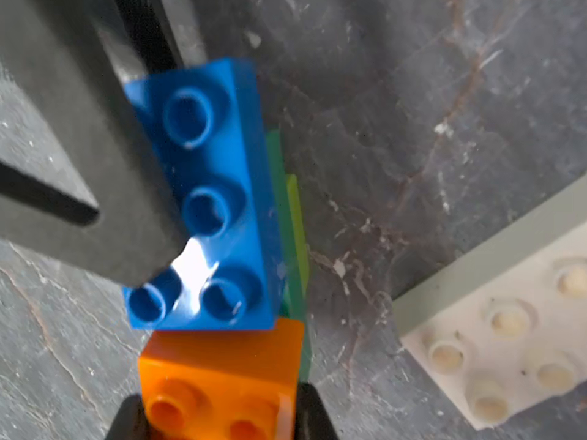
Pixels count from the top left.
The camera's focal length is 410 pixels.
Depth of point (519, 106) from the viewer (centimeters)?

Point (519, 106) sits about 11.6 centimeters away.

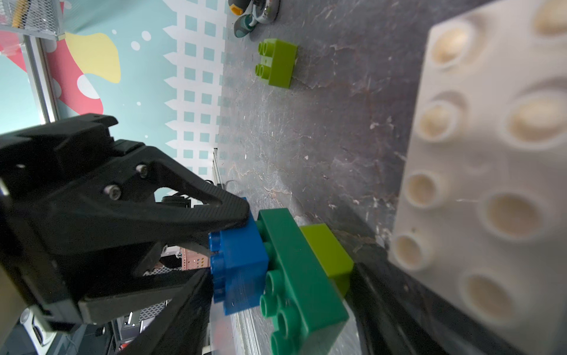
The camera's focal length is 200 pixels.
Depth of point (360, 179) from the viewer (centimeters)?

Point (360, 179) sits about 9.8 centimeters away.

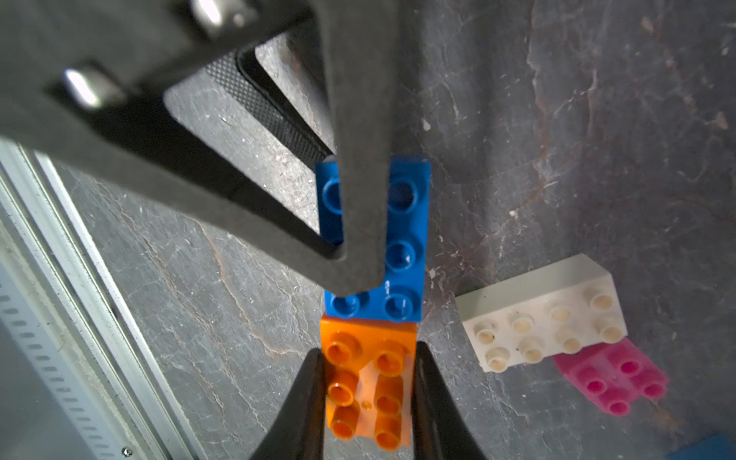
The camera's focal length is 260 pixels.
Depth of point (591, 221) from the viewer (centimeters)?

Point (591, 221) sits about 12.0 centimeters away.

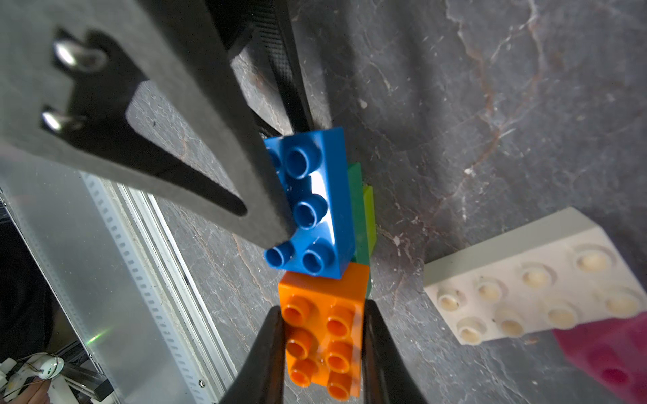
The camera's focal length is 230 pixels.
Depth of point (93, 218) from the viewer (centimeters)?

Point (93, 218) sits about 29.8 centimeters away.

